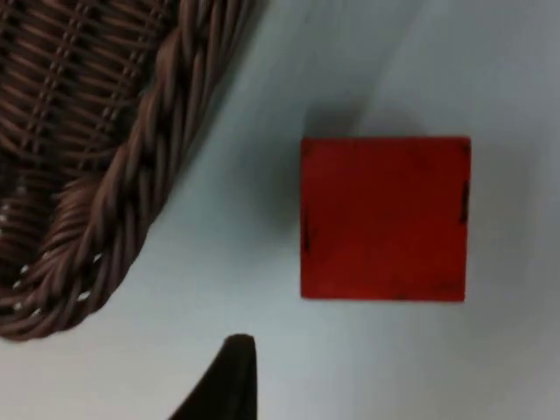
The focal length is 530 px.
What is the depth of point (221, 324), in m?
0.218
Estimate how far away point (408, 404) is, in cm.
21.8
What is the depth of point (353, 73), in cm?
20.1
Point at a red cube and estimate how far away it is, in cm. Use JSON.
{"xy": [386, 200], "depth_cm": 15.9}
